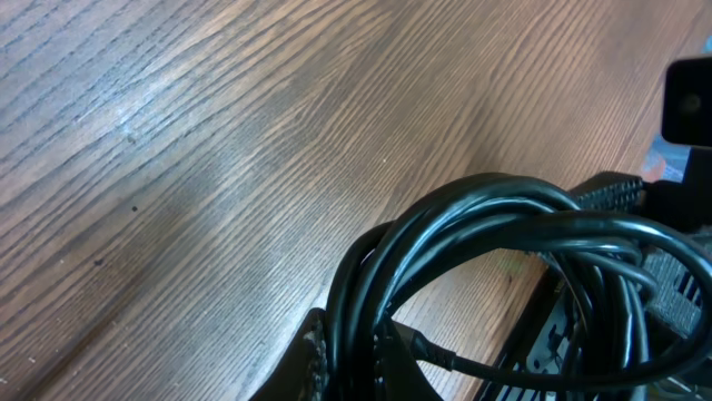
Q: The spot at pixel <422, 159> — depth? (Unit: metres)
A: 0.29 metres
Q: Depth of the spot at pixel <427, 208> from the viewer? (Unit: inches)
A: 4 inches
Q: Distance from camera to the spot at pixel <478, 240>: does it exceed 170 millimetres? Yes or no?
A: no
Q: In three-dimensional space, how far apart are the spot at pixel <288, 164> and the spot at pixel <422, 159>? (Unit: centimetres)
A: 11 centimetres
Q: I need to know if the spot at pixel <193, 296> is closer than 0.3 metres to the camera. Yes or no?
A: yes
